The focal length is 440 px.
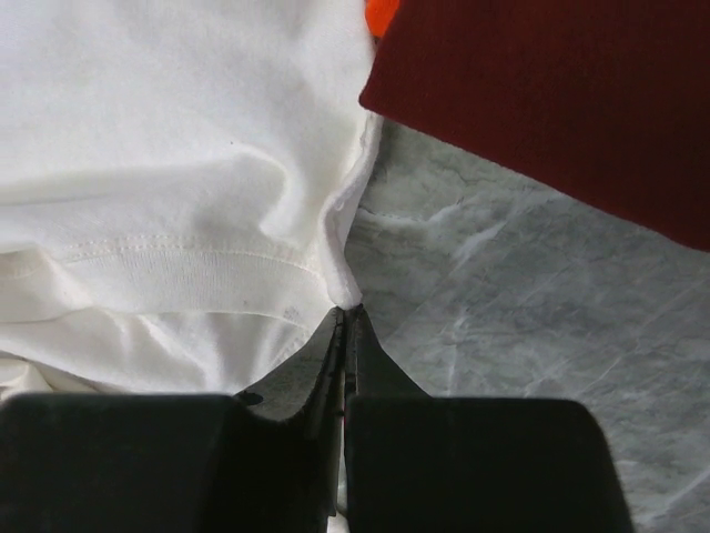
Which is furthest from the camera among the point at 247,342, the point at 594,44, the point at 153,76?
the point at 247,342

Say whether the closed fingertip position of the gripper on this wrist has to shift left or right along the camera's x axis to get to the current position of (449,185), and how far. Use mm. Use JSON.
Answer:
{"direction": "right", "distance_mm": 34}

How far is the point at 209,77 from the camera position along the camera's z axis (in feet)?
0.440

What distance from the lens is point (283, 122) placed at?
0.138 m

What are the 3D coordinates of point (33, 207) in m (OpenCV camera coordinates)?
(-0.129, -0.022, 0.168)

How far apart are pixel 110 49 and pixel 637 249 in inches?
7.17

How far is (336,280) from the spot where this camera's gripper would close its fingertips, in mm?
14

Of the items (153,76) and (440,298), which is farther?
(440,298)

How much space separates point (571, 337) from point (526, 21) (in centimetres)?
12.5

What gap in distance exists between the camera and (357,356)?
0.099m

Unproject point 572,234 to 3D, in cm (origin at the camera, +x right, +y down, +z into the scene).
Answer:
(7.1, -1.0, 14.7)

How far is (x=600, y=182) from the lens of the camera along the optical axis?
0.095 m

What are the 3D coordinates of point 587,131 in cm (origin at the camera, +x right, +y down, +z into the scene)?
(4.6, -2.7, 8.8)

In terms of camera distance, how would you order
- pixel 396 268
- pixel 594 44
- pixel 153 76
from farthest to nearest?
pixel 396 268 > pixel 153 76 > pixel 594 44

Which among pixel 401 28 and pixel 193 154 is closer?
pixel 401 28

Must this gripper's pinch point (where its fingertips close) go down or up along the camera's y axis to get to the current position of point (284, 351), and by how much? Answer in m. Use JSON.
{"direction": "down", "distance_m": 0.020}

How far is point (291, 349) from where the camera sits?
0.620ft

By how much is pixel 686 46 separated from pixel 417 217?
0.087 m

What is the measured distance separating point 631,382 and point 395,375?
0.448 ft

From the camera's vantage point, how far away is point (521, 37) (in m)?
0.081

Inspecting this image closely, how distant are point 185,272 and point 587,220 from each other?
5.83 inches

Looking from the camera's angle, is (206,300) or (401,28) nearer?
(401,28)

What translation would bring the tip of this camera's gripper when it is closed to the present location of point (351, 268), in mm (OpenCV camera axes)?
(0, -17, 17)

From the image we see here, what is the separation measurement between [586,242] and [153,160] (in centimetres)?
15.4

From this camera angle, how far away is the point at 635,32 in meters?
0.078

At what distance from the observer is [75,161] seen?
160mm

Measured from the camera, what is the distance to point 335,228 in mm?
153
